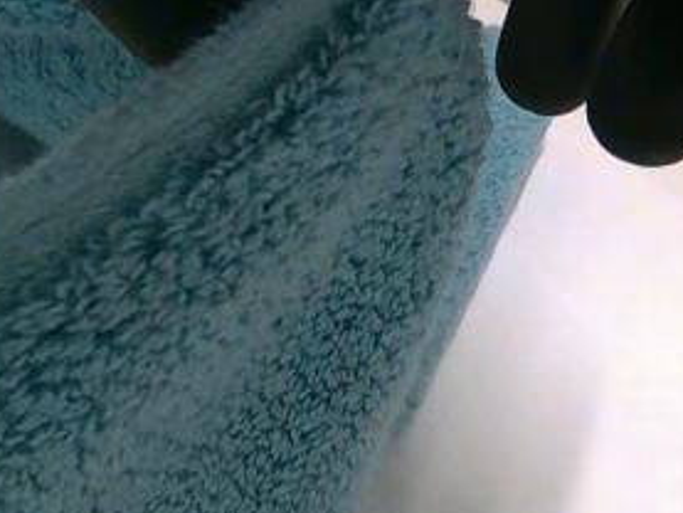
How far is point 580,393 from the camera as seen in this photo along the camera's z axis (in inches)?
11.22

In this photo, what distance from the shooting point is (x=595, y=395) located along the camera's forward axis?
0.945 ft

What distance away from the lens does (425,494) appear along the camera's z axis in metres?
0.23

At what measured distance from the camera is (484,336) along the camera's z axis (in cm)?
28.7

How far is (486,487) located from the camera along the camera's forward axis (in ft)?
0.78

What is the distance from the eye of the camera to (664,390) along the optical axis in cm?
31.0

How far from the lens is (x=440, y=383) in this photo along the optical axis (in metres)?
0.26

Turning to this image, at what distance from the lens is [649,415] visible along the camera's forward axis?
0.29 metres

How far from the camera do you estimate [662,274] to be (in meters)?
0.38
